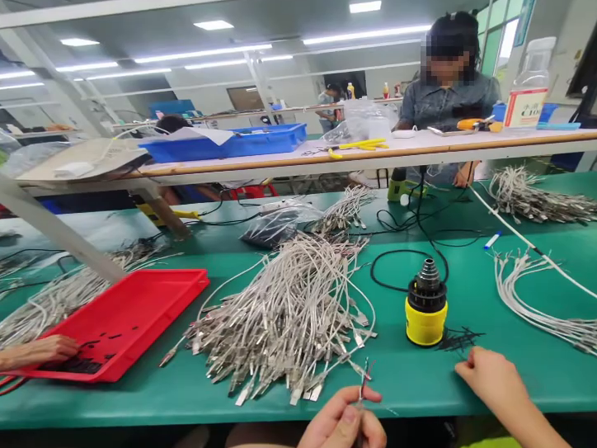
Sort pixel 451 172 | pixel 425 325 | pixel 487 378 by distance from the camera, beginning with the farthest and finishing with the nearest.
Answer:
pixel 451 172, pixel 425 325, pixel 487 378

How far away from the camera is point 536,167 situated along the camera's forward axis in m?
2.89

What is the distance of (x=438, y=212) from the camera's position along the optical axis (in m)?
0.96

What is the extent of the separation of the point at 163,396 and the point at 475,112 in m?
1.52

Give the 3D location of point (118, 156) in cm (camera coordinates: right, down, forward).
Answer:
(-42.7, -22.0, 78.5)

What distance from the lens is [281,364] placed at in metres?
0.52

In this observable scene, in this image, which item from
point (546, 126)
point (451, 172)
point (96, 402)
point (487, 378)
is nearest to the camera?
point (487, 378)

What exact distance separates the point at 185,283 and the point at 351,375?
54.6 centimetres

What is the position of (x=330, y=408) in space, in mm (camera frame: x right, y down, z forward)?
(35, 259, 262)

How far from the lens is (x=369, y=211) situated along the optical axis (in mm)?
1119

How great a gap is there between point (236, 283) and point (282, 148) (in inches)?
21.47

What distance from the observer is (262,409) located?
0.47 metres

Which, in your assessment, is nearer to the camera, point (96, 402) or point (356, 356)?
point (356, 356)

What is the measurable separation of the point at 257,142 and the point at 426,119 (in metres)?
0.90

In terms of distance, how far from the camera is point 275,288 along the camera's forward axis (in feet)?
2.14

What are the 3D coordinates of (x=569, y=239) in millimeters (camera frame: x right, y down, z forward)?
(878, 63, 662)

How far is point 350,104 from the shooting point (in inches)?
23.96

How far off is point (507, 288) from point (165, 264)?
114.1 centimetres

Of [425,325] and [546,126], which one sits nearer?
[425,325]

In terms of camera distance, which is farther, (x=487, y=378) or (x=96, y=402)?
(x=96, y=402)

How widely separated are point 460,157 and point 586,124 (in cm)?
30.9

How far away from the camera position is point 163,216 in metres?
1.19

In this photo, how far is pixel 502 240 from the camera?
2.389 feet
